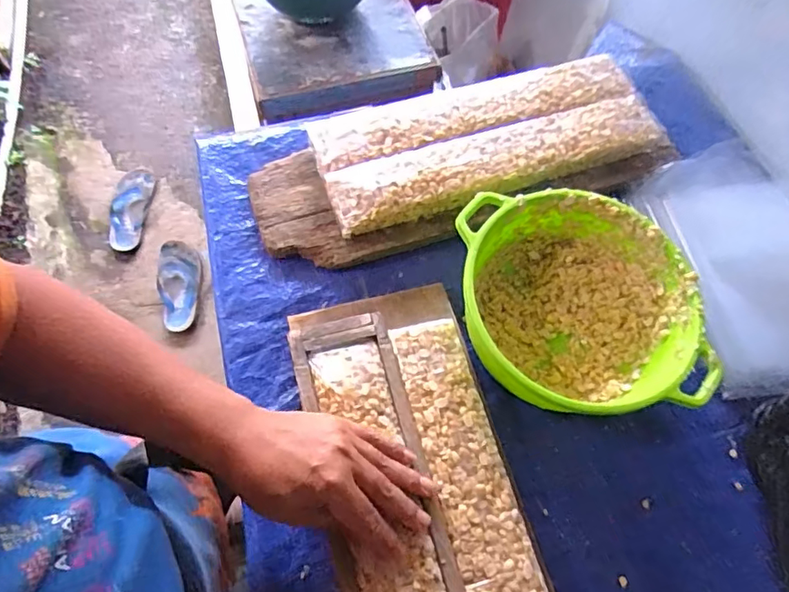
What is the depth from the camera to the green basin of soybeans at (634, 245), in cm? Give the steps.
Edge pixels: (463, 301), (701, 301)
True size across the line of sight ≈ 22.4 cm
Apparent size = 701 − 463 = 238 px
Focal length ≈ 520 px
Distance from the camera = focal length × true size ÷ apparent size = 520 × 22.4 ÷ 238 = 48.9 cm
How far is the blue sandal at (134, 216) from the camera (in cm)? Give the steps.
Edge pixels: (140, 169), (117, 252)
True size across the line of sight ≈ 25.4 cm
Apparent size = √((140 − 117)² + (252 − 169)²) = 86 px
Distance from the camera = focal length × true size ÷ apparent size = 520 × 25.4 ÷ 86 = 153.6 cm
